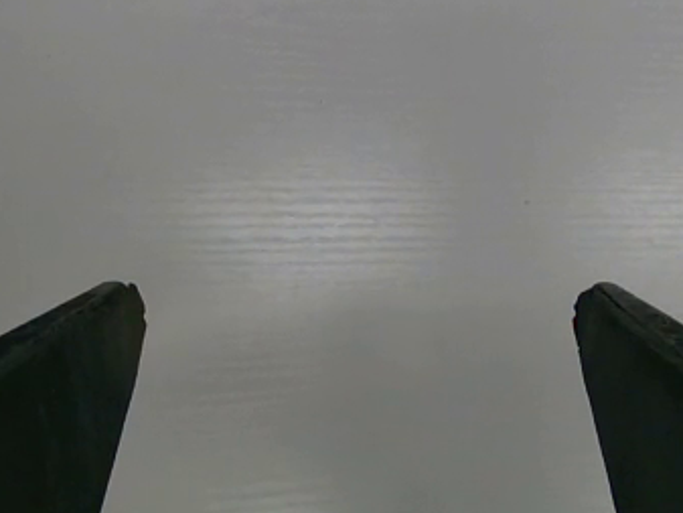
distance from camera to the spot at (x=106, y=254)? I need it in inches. 12.3 inches or so.
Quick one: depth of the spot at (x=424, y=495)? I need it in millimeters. It's about 308 millimeters away.
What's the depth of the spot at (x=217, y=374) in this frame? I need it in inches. 12.2 inches from the camera.
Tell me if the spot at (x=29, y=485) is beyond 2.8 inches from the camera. Yes.
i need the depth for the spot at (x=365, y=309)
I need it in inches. Its depth is about 12.2 inches.
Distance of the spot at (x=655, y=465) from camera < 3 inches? No.
